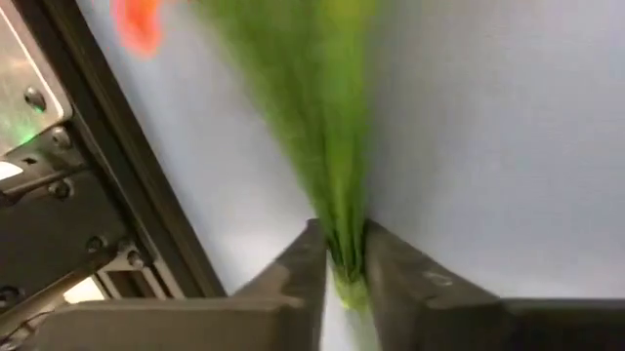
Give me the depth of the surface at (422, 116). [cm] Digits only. 8.6
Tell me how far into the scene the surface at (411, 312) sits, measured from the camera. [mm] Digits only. 63
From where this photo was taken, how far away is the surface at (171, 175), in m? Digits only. 0.139
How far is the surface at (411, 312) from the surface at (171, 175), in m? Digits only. 0.116
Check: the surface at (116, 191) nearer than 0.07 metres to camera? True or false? false
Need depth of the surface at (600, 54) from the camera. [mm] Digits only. 65
